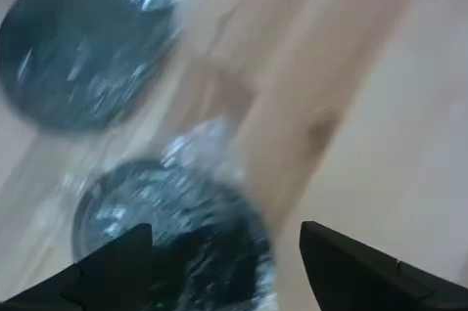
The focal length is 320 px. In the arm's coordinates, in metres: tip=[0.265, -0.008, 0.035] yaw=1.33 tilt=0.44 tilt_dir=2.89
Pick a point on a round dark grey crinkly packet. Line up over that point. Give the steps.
Round dark grey crinkly packet: pixel (212, 259)
Where the gripper would land: (221, 221)
Offset right in the picture ≈ -0.005 m
Offset up in the picture ≈ -0.019 m
Picture right, in the arm's axes = (cos(yaw), sin(yaw)) = (cos(1.33), sin(1.33)) = (0.238, 0.971)
Picture up, in the arm's axes = (-sin(yaw), cos(yaw)) = (-0.971, 0.238)
Move = offset right × picture right + offset up × picture up = -0.005 × (0.238, 0.971) + (-0.019) × (-0.971, 0.238) = (0.017, -0.009) m
Goal = tip + move = (0.265, -0.008) + (0.017, -0.009) = (0.282, -0.017) m
Length of the move = √(0.017² + (-0.009)²) = 0.019 m
Lined up before the move (within 0.02 m)? 0.019 < 0.02, so yes
